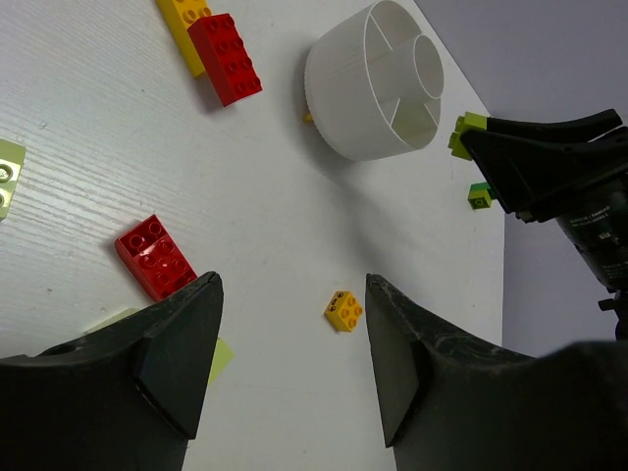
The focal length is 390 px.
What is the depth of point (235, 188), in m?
0.341
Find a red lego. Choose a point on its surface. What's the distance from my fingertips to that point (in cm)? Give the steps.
Where the fingertips would meet: at (292, 282), depth ≈ 14.9 cm
Red lego: at (214, 36), depth ≈ 29.0 cm
Ahead = object depth - fingertip depth = 29.0 - 14.9 = 14.1 cm
Right of the fingertips ≈ -6.5 cm
Down from the fingertips ≈ -17.0 cm
Straight-line distance = √(ahead² + right² + down²) = √(14.1² + (-6.5)² + (-17.0)²) = 23.0 cm
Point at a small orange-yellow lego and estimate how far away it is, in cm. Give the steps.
Location: (343, 311)
Opposite edges: (334, 327), (353, 296)
Size in the image = √((353 - 334)² + (327 - 296)²) = 36 px
Actual size ≈ 3.9 cm
Distance from the camera = focal length · actual size / size in the image = 390 · 3.9 / 36 = 42.2 cm
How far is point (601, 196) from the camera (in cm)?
30.2
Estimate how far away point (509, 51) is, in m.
0.684
